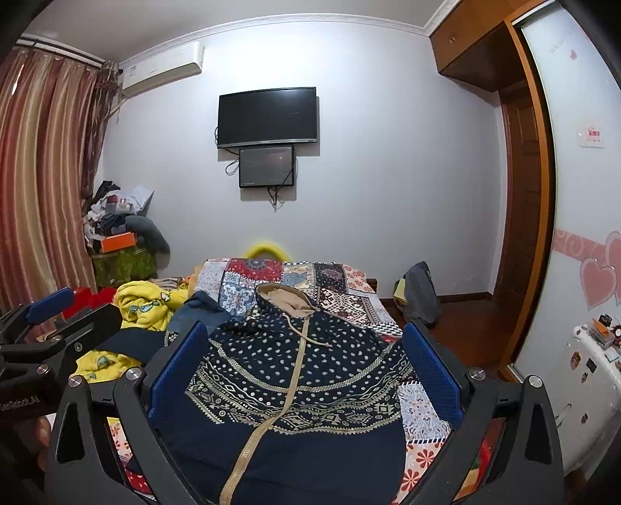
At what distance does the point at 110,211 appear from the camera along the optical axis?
132.8cm

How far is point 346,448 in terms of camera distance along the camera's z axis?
24.4cm

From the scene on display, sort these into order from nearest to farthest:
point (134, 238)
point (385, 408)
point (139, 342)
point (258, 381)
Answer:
1. point (385, 408)
2. point (258, 381)
3. point (139, 342)
4. point (134, 238)

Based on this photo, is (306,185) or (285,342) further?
(306,185)

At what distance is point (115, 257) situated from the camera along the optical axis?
4.219 ft

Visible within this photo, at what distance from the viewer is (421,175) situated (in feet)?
5.32

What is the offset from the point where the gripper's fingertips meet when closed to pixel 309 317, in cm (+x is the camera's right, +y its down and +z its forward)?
(2.0, 13.7, 53.0)

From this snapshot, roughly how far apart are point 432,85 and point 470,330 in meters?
2.04

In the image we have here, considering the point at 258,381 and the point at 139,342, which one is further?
the point at 139,342

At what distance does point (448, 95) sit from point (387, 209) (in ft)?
4.13

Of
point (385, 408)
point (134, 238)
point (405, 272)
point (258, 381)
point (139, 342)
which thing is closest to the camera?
point (385, 408)

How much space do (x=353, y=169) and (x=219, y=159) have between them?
1.00m

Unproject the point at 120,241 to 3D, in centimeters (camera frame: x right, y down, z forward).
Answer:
(-122.6, -10.6, 127.4)

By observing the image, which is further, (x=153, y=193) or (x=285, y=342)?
(x=153, y=193)

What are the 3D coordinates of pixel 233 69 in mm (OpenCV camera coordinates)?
(-552, -1504, 1423)

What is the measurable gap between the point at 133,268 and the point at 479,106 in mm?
3241

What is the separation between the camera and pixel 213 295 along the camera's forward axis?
2.854 feet

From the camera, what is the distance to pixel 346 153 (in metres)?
1.60

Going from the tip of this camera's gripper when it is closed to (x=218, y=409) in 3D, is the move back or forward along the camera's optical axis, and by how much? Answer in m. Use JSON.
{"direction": "forward", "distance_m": 0.198}

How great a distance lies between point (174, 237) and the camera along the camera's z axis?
174.3cm

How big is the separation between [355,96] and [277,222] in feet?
3.79

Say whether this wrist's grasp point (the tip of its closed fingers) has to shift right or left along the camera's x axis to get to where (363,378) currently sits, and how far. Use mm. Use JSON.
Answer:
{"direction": "right", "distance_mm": 131}

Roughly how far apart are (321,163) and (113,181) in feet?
6.12

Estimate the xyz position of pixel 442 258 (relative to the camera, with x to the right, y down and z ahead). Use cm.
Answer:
(121.7, 1.2, 180.0)

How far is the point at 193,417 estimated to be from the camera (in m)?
0.30

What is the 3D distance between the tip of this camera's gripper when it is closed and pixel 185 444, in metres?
0.30

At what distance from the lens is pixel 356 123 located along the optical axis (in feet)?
5.04
